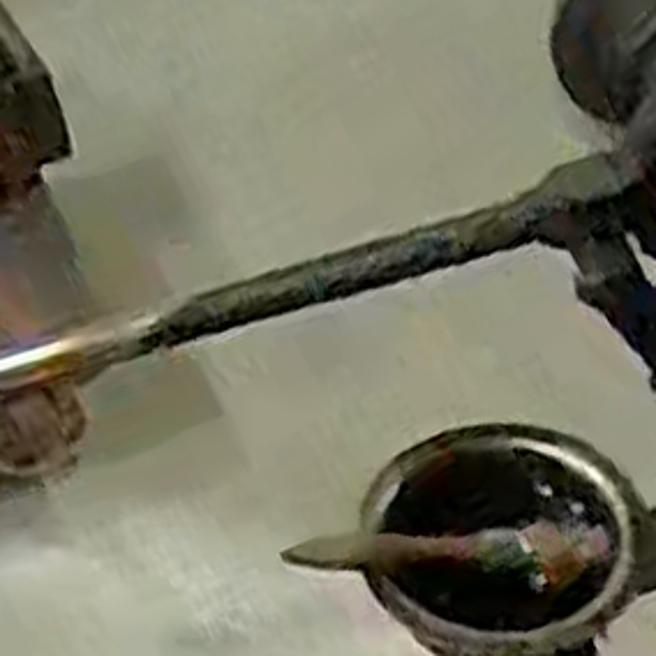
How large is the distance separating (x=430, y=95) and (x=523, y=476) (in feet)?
0.600

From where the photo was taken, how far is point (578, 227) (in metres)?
0.629

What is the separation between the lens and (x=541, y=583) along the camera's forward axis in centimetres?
71.6

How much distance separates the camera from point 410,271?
0.627m

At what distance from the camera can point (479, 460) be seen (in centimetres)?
74.9

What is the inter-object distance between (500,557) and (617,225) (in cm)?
17.5

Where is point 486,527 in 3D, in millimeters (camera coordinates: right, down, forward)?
(75, 95, 729)

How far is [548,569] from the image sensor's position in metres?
0.717

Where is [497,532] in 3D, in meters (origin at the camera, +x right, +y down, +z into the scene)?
(0.080, 0.096, 0.723)

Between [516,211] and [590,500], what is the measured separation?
0.173 meters

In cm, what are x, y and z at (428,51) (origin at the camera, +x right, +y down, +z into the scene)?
(4.3, -11.6, 66.5)

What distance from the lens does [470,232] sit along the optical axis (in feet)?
2.025

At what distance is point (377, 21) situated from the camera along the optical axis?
2.128 feet

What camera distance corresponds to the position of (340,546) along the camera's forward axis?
2.333ft

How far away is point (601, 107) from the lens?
72.0 centimetres
